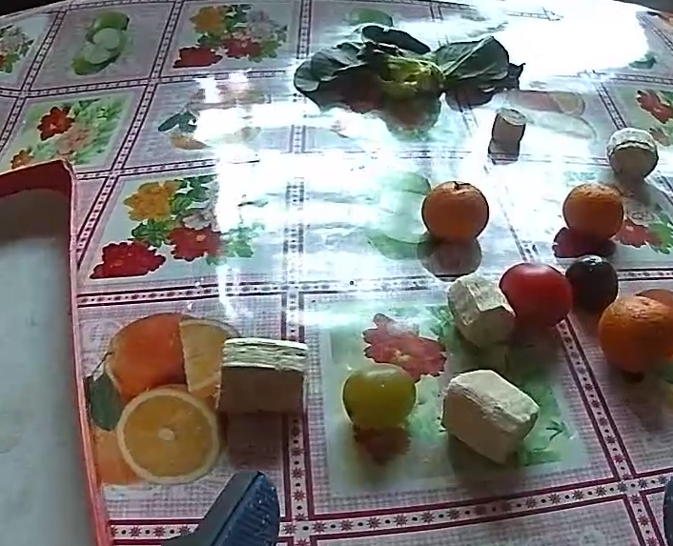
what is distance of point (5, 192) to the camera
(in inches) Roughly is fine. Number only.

13

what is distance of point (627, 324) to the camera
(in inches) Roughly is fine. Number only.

9

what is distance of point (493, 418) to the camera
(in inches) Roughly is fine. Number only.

8

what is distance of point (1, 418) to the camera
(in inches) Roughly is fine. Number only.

9

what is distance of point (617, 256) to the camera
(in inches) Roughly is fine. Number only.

12

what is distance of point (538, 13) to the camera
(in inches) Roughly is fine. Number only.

21

